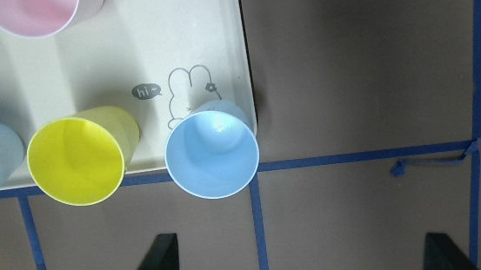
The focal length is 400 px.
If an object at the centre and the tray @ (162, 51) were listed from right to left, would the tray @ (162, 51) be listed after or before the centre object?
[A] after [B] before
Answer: A
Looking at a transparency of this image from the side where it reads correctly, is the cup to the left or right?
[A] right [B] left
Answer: B
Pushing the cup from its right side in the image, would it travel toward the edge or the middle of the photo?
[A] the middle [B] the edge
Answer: B
